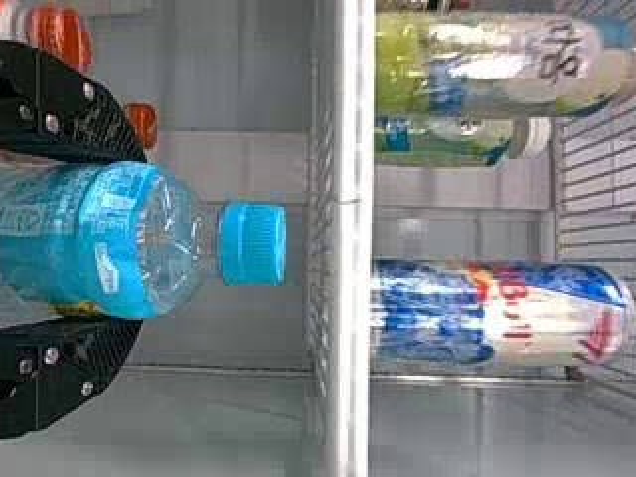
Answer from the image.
Q: how far away is point (549, 173) from the camera in this shot
Tell me briefly.
A: Roughly 0.517 meters.
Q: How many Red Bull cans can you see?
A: Just one.
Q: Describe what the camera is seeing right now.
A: A black gripper on the left is holding a clear bottle with a blue label and cap. To the right, behind a pale metal rim, a wire basket or rack holds a Red Bull can and some green-labelled bottles. A few orange or red items are partly visible in the upper left.
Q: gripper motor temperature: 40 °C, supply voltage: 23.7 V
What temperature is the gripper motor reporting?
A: The gripper motor is reporting 40 °C.
